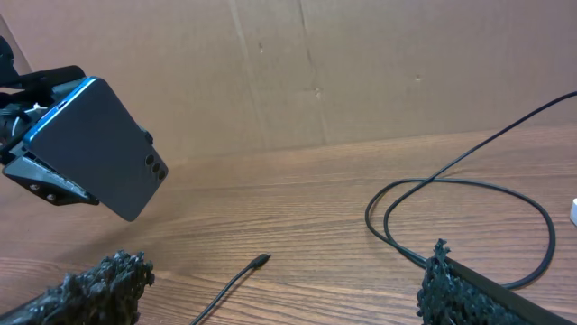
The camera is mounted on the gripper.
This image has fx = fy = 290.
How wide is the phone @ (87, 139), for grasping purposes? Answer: 7.6 centimetres
